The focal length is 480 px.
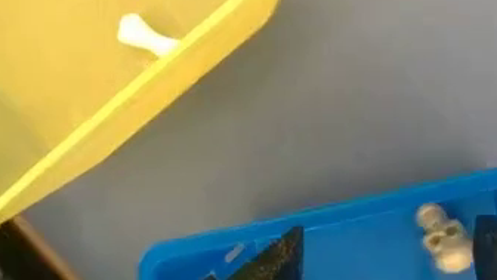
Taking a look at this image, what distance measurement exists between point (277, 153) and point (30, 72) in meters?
0.09

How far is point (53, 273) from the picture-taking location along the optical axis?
19.5cm

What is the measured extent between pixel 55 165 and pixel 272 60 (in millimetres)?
80

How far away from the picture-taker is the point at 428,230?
152 millimetres

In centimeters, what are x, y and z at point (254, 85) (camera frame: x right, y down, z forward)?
(0.3, -1.9, 17.1)

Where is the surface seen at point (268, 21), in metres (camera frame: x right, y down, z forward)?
(0.007, -0.040, 0.167)

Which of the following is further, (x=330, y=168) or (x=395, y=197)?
(x=330, y=168)

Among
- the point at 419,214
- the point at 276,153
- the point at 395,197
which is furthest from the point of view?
the point at 276,153

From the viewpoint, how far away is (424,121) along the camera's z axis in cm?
15.9

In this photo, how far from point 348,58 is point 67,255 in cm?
13.3

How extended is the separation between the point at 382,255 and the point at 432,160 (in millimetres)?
38

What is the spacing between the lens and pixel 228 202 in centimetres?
18.1

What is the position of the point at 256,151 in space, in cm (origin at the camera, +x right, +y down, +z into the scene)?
(0.4, 0.4, 17.5)

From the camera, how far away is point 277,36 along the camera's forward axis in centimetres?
16.7

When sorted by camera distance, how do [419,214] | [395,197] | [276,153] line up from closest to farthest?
[395,197] → [419,214] → [276,153]

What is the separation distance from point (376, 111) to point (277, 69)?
3.8 centimetres

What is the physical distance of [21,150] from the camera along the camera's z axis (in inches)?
7.32

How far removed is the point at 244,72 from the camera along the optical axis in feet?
0.56

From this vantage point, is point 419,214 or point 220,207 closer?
point 419,214

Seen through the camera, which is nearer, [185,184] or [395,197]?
[395,197]

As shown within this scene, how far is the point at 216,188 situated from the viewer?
0.18 metres

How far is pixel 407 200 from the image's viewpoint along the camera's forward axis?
0.342 feet
